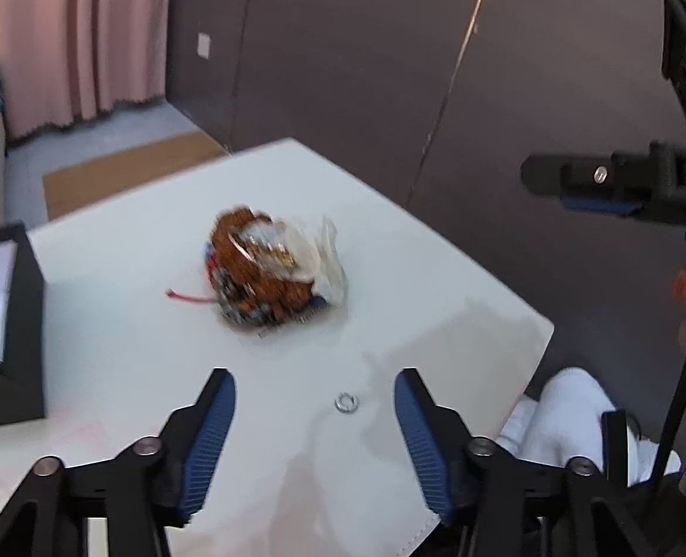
(1) What's the distance from my viewpoint to the surface at 555,368?
Solution: Approx. 62.2 centimetres.
(2) Depth reading at the surface at 260,26?
Solution: Approx. 84.6 centimetres.
(3) Give me the depth of the surface at 145,176.
Solution: Approx. 102.2 centimetres.
(4) Is the surface at 19,136 nearer to the camera than the surface at 475,389, or the other way round?
Solution: The surface at 475,389.
(5) Depth reading at the surface at 177,266?
Solution: Approx. 24.6 centimetres.
(6) What is the distance between the camera and the surface at 168,133?
Solution: Approx. 124.9 centimetres.
(7) what is distance between the surface at 475,389 and the surface at 555,368
Solution: Approx. 52.9 centimetres.
